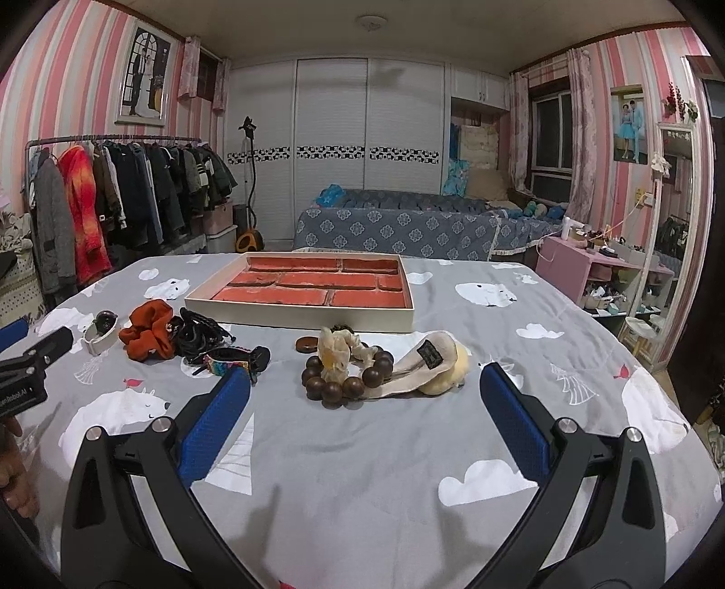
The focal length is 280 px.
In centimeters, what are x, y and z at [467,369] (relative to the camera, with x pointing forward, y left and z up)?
(24.7, -10.1, -7.8)

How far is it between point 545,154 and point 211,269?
144.63 inches

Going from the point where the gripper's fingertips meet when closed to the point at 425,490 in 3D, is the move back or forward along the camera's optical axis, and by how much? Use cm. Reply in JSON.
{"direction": "forward", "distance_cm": 2.4}

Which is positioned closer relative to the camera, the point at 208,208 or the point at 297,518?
the point at 297,518

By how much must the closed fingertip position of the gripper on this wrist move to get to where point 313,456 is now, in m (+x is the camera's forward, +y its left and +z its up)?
(0.052, 0.038, -0.090)

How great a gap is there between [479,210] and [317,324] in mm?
3060

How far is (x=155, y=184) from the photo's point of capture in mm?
1438

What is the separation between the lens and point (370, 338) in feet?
1.121

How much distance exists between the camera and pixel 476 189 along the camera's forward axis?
3.375m

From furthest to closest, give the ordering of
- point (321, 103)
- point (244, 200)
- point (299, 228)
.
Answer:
point (244, 200) > point (321, 103) > point (299, 228)

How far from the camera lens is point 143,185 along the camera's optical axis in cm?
131.0

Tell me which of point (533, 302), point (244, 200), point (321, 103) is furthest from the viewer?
point (244, 200)

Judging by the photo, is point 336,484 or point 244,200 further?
point 244,200

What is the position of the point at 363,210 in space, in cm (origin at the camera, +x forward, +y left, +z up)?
(159.9, -0.7, 45.6)

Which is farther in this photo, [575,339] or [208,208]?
[208,208]

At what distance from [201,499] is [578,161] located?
2.837 metres

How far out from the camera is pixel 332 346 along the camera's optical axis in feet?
0.837

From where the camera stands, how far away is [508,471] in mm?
156

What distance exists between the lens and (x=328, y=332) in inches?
10.59

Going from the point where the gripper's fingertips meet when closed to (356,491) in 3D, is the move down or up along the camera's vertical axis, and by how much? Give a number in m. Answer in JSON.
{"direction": "down", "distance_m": 0.102}

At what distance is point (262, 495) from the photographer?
0.472ft

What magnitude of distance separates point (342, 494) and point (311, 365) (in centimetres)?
14.3

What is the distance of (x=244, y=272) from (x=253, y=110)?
353.5 centimetres

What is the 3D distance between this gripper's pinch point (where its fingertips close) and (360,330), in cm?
22.5

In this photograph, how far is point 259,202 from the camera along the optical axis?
3455 millimetres

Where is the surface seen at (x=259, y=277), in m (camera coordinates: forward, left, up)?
(0.520, 0.198, 0.021)

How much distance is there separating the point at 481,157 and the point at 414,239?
8.511 feet
